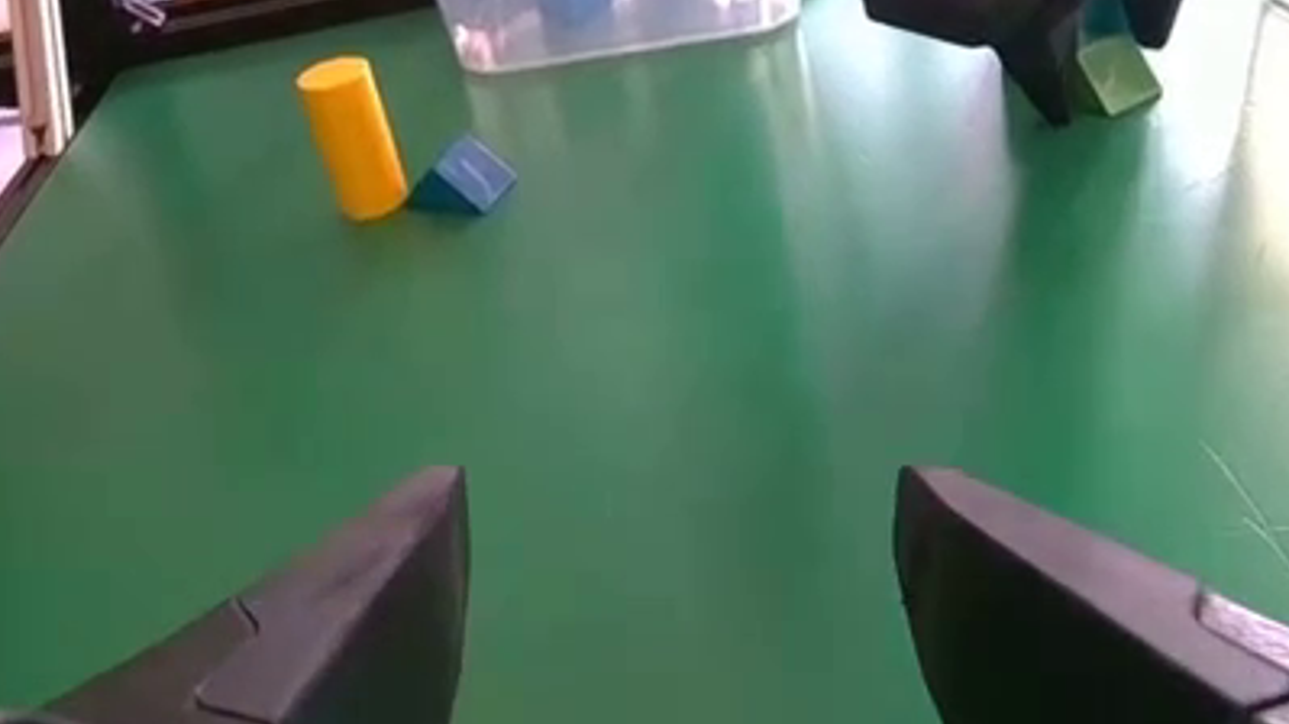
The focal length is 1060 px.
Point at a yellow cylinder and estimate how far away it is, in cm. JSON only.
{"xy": [340, 98], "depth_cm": 42.0}
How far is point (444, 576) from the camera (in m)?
0.093
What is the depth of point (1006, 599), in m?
0.083
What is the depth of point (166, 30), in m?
0.662
